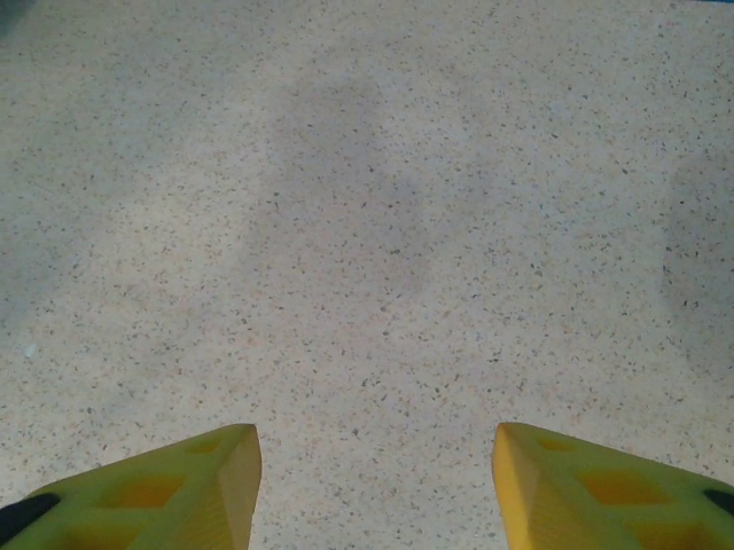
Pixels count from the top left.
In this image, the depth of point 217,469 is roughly 0.071 m.
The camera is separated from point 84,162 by 0.392 m.
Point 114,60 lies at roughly 0.434 m from the camera.
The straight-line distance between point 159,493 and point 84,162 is 0.411 m.
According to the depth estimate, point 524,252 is 0.317 m from the camera.
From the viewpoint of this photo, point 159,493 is 0.072 m away.
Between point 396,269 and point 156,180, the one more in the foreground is point 396,269.
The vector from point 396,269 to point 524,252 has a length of 0.091 m.
